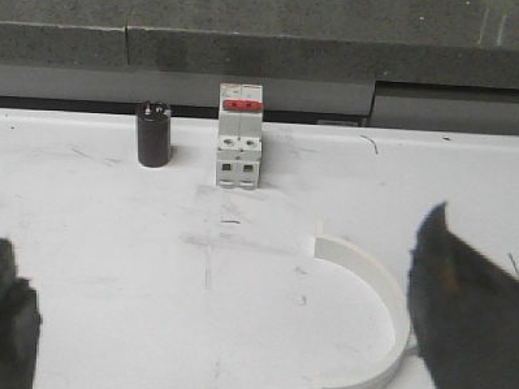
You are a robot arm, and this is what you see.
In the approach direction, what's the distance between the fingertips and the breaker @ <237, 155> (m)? 0.369
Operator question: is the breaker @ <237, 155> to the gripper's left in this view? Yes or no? No.
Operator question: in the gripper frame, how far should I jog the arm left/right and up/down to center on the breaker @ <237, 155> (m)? 0.020 right; 0.147 down
